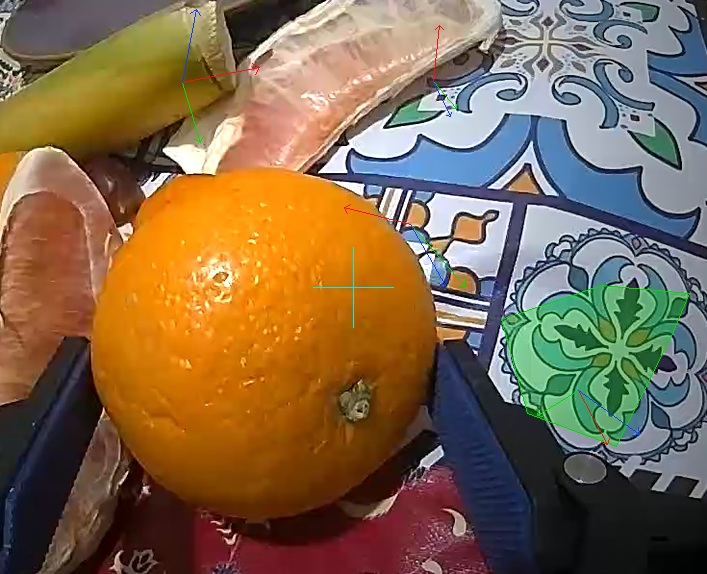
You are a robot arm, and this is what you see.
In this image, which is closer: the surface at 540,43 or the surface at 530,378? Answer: The surface at 530,378 is in front.
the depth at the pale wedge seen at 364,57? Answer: Around 6.9 inches.
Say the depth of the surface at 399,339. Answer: 4.0 inches, roughly.
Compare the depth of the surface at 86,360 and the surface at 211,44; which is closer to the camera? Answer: The surface at 86,360 is closest.
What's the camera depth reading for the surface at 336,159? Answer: 6.7 inches or so.
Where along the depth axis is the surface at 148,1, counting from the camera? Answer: That's 9.5 inches.
